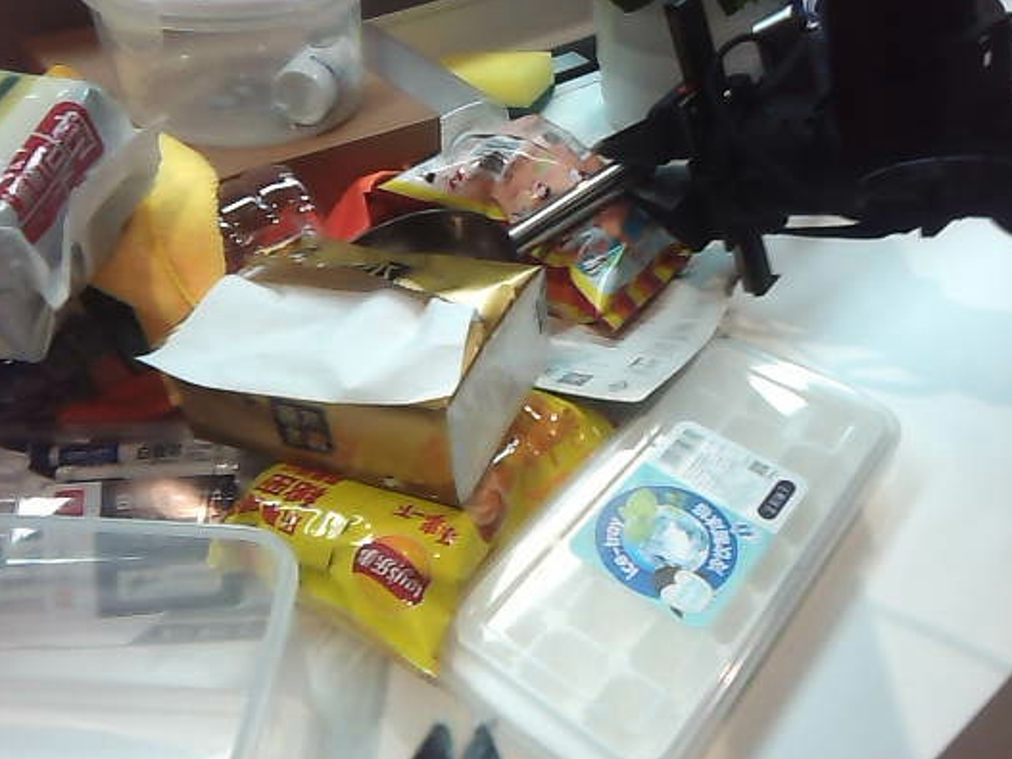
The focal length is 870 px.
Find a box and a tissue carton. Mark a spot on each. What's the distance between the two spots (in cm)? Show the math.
Box: pixel (611, 636), depth ≈ 35.2 cm
Tissue carton: pixel (367, 364), depth ≈ 32.4 cm
Gap across the image ≈ 14.3 cm
Depth gap = 35.2 - 32.4 = 2.8 cm
Total distance = sqrt(gap across the image^2 + depth gap^2) = sqrt(14.3^2 + 2.8^2) = 14.6 cm
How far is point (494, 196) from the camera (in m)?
0.505
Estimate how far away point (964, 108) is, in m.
0.343
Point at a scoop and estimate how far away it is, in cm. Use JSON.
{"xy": [465, 233], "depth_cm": 51.4}
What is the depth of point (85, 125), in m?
0.363
